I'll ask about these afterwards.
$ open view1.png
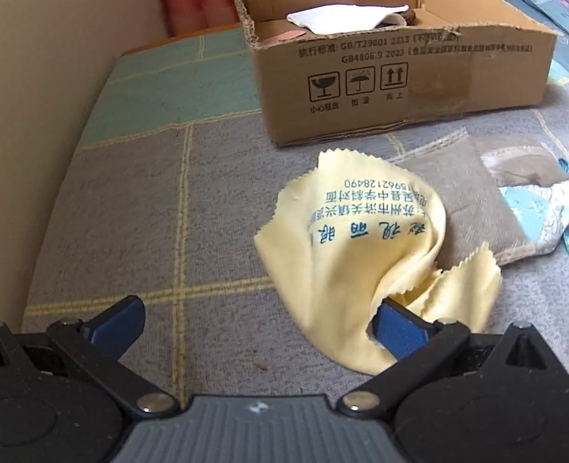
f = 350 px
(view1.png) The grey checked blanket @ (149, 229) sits 21 centimeters from the camera.
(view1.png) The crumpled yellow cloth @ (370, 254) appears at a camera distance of 15 centimeters.
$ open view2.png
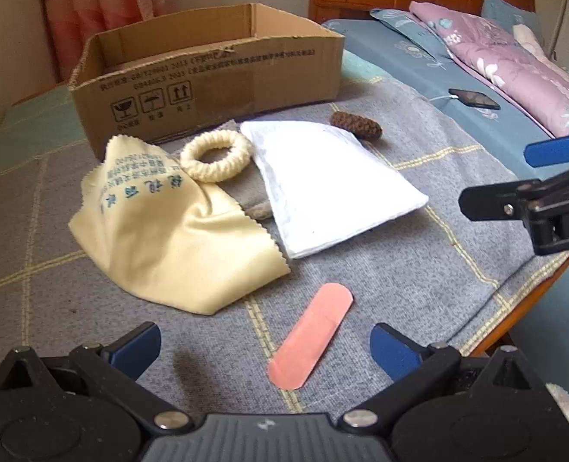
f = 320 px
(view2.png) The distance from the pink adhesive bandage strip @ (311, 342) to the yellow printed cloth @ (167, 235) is 11 centimeters.
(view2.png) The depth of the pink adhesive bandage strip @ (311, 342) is 16 centimeters.
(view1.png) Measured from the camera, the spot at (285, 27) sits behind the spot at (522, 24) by 13 centimeters.
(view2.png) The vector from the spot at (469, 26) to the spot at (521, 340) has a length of 104 centimeters.
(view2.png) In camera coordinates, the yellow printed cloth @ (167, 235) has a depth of 19 centimeters.
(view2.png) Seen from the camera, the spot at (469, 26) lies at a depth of 85 centimeters.
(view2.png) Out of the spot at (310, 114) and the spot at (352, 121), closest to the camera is the spot at (352, 121).
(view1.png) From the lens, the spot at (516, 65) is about 20 centimeters away.
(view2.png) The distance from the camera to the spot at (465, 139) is 31 centimeters.
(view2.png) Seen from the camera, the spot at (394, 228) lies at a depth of 22 centimeters.
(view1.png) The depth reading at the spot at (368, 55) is 19 centimeters.
